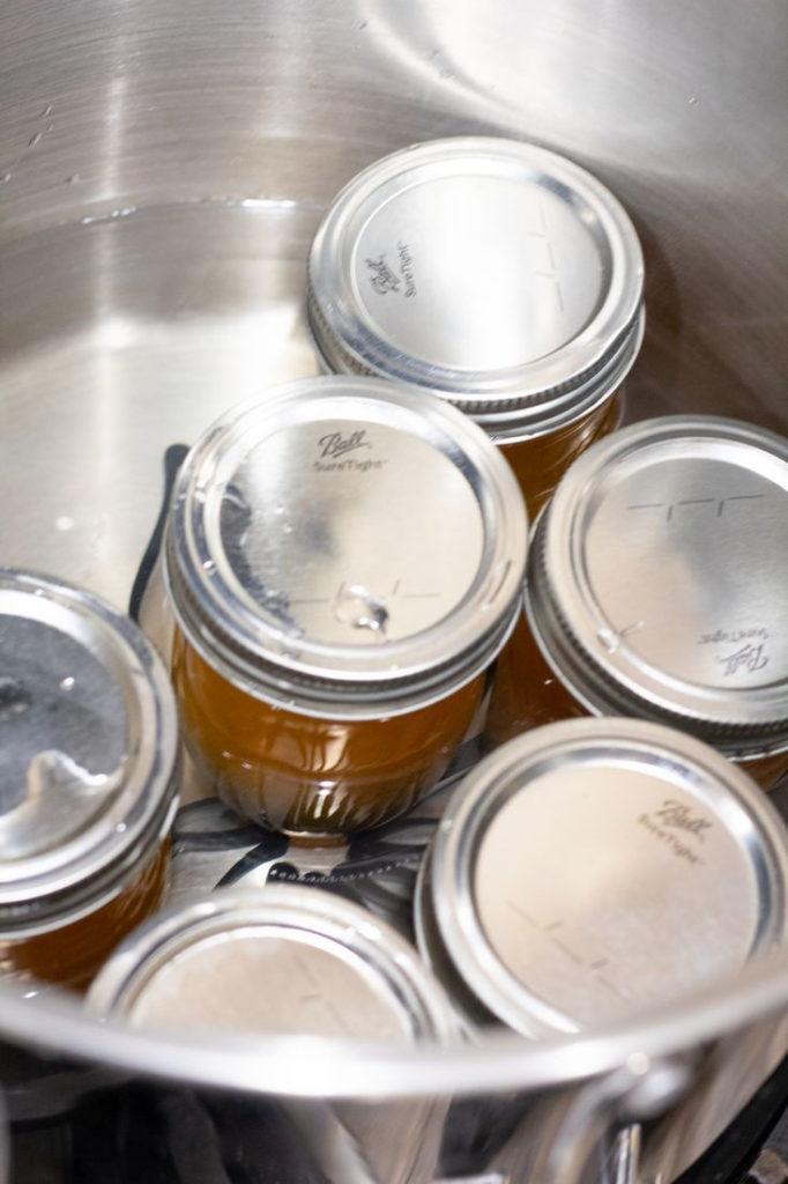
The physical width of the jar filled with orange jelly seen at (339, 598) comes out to 0.074 metres.
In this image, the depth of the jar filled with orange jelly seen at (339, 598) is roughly 0.448 metres.
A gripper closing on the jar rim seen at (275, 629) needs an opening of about 0.075 metres.
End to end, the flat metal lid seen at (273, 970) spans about 0.062 metres.
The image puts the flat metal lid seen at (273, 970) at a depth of 0.406 metres.
